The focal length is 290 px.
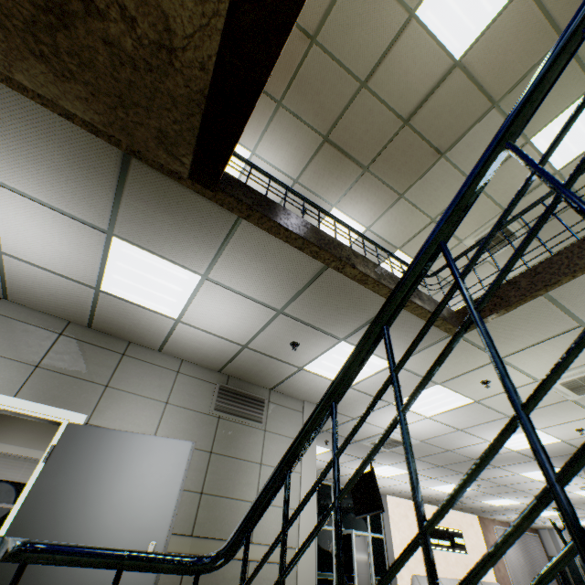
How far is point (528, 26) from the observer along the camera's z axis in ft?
13.7

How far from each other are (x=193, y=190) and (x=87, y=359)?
3.05 metres

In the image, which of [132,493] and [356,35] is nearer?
[132,493]

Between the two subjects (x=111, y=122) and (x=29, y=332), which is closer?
(x=111, y=122)

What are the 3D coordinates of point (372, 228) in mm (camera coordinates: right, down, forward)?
(1846, -1487, 6750)

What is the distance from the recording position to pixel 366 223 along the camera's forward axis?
6.67 m

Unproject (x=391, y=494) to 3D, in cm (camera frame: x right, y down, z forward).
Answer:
(379, 770, 1118)

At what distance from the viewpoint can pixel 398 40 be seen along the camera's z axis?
437 cm

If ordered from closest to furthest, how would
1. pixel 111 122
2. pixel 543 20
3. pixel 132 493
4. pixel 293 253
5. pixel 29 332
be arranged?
pixel 111 122
pixel 293 253
pixel 132 493
pixel 29 332
pixel 543 20

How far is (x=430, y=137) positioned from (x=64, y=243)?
584cm

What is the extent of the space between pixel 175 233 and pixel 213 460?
10.5ft

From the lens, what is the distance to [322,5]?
414 cm

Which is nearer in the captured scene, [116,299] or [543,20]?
[116,299]

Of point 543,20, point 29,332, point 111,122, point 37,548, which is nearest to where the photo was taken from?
point 37,548

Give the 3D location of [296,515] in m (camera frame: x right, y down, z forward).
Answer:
(0.01, 0.76, 1.00)

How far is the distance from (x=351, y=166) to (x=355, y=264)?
3.59 m

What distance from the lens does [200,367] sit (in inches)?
189

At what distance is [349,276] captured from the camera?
9.95 ft

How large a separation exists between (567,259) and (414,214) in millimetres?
3789

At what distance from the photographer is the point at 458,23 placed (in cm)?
420

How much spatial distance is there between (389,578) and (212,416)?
426 centimetres

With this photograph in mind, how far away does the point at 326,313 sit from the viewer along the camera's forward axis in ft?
11.9

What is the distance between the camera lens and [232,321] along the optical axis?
386 cm
